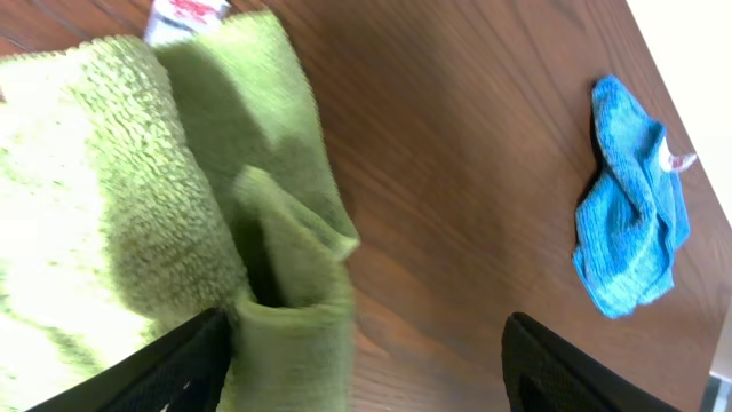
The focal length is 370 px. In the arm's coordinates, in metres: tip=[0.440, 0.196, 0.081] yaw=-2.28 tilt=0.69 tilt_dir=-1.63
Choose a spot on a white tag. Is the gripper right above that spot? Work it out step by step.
White tag: at (675, 164)
Going straight down, the gripper lands at: (345, 330)
Error right in the image ~ 0.339 m
Error up in the image ~ 0.064 m
Image right, in the arm's axes = (cos(yaw), sin(yaw)) = (cos(-2.28), sin(-2.28)) = (-0.651, -0.759)
Image up, in the arm's axes = (-sin(yaw), cos(yaw)) = (0.759, -0.651)
Move = error right * image right + error up * image up = 0.339 * (-0.651, -0.759) + 0.064 * (0.759, -0.651) = (-0.172, -0.299) m
Target = tip + move = (0.440, 0.196) + (-0.172, -0.299) = (0.268, -0.103) m
Length of the move = sqrt((-0.172)**2 + (-0.299)**2) = 0.345 m
Lined up (within 0.02 m)? 0.345 >= 0.02, so no
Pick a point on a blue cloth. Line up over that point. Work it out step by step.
Blue cloth: at (631, 212)
Going straight down, the gripper lands at: (345, 330)
Error right in the image ~ 0.288 m
Error up in the image ~ 0.024 m
Image right, in the arm's axes = (cos(yaw), sin(yaw)) = (cos(-2.28), sin(-2.28)) = (-0.651, -0.759)
Image up, in the arm's axes = (-sin(yaw), cos(yaw)) = (0.759, -0.651)
Move = error right * image right + error up * image up = 0.288 * (-0.651, -0.759) + 0.024 * (0.759, -0.651) = (-0.169, -0.234) m
Target = tip + move = (0.440, 0.196) + (-0.169, -0.234) = (0.271, -0.038) m
Length of the move = sqrt((-0.169)**2 + (-0.234)**2) = 0.289 m
Lined up to begin with (within 0.02 m)? 0.289 >= 0.02, so no
